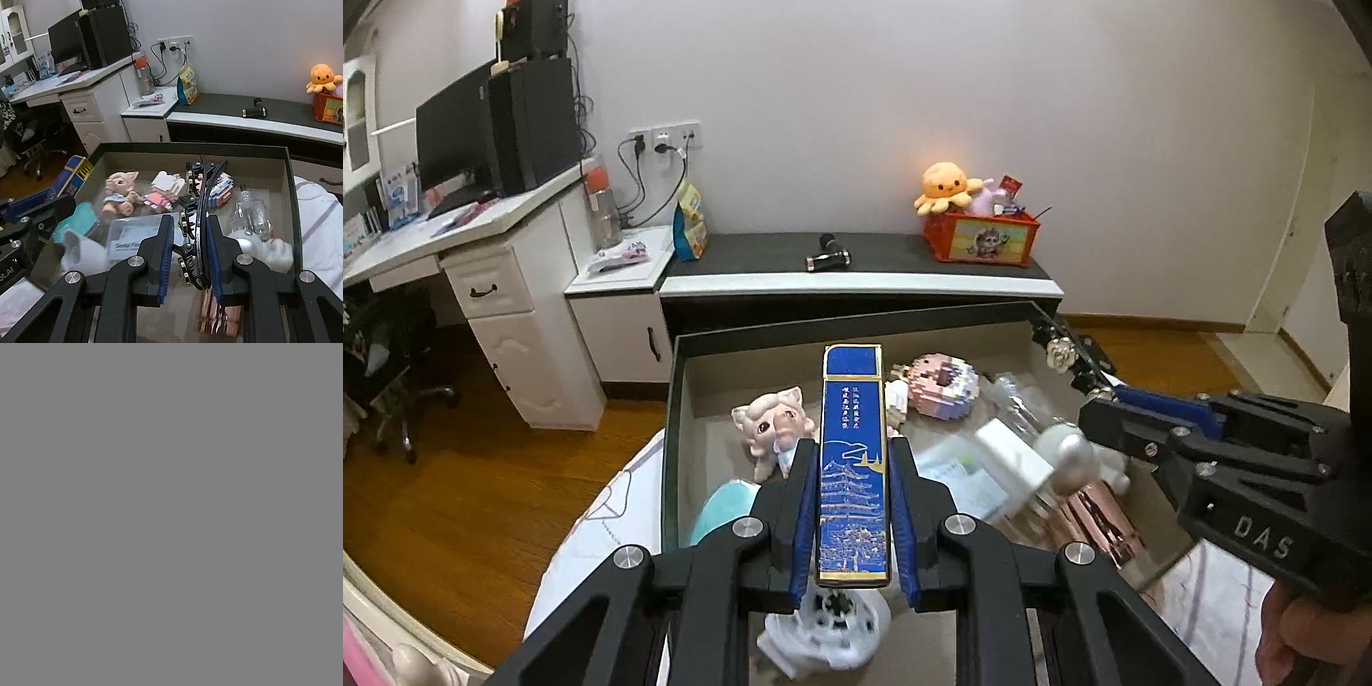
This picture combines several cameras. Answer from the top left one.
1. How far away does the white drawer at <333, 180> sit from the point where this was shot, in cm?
83.3 centimeters.
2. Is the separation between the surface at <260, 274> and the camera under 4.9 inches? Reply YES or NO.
YES.
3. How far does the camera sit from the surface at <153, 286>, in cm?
6.9 centimeters.
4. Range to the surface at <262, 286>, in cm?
5.9 centimeters.
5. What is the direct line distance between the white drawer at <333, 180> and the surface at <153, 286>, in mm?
1132 millimeters.
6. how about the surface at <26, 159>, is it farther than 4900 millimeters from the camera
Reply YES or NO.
NO.
